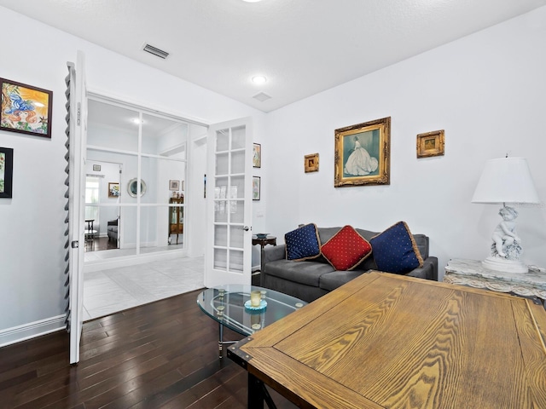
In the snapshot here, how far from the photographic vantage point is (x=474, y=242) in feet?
7.86

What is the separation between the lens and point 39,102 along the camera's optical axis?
226 cm

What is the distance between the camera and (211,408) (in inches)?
56.2

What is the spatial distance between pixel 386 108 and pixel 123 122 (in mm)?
5033

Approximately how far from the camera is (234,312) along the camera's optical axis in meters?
1.85

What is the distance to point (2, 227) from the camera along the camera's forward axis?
211 centimetres

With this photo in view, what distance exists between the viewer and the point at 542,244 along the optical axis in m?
2.09

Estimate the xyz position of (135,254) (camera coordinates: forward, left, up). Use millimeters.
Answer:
(4996, 2770, -1003)

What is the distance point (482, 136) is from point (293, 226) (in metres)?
2.50

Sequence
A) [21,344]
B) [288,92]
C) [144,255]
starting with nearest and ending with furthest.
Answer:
[21,344], [288,92], [144,255]

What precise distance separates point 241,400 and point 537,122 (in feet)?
10.3

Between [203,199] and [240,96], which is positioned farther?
[203,199]

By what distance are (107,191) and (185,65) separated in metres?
5.54

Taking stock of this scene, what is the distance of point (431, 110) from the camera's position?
2666 millimetres

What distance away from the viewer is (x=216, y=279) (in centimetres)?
342

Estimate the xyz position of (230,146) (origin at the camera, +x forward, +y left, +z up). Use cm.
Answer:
(341, 58, 79)

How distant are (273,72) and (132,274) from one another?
3.67 m

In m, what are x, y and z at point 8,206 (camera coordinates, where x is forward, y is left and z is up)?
(2.14, 2.27, -0.02)

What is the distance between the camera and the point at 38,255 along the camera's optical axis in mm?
2271

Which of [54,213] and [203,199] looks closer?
[54,213]

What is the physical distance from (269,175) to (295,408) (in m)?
3.36

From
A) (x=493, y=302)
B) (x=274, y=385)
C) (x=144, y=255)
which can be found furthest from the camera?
(x=144, y=255)

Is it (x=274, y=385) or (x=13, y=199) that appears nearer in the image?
(x=274, y=385)
